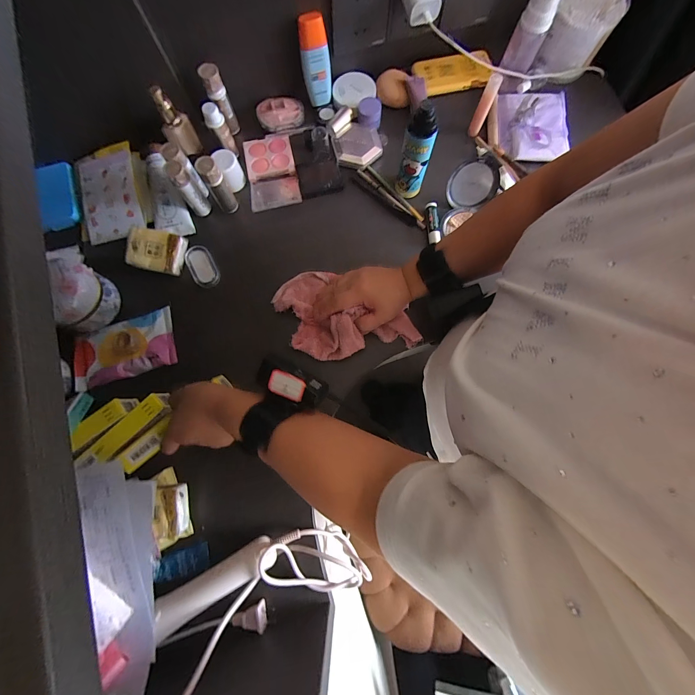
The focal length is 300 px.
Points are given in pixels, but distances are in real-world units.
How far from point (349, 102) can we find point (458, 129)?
187 millimetres

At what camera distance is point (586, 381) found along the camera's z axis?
0.509 ft

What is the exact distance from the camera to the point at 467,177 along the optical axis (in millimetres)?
458

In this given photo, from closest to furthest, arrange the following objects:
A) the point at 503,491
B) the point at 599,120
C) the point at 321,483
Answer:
the point at 503,491
the point at 321,483
the point at 599,120

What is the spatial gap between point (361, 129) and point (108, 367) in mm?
529

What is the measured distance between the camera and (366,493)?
0.767ft

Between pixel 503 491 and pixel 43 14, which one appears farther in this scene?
pixel 43 14

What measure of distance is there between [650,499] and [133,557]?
0.439 meters

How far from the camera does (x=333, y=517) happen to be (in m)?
0.254

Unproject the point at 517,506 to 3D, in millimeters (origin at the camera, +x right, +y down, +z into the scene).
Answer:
(82, 77, 146)

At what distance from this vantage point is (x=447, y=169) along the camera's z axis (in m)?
0.528

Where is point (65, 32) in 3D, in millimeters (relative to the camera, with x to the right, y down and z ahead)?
(-367, -409, 394)

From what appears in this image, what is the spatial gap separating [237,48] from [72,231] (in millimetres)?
371

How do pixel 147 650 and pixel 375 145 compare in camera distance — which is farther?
pixel 375 145

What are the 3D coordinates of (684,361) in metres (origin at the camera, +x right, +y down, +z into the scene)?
(0.143, 0.006, 0.128)

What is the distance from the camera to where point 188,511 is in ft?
1.247

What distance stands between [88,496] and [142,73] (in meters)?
0.554

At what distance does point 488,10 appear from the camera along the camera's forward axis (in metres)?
0.509

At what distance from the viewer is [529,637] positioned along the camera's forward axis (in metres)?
0.111

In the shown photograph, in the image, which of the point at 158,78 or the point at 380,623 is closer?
the point at 158,78

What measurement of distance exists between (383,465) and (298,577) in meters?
0.236

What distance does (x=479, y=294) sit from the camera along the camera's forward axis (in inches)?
14.79

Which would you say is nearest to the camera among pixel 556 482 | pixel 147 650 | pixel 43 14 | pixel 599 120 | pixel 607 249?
pixel 556 482
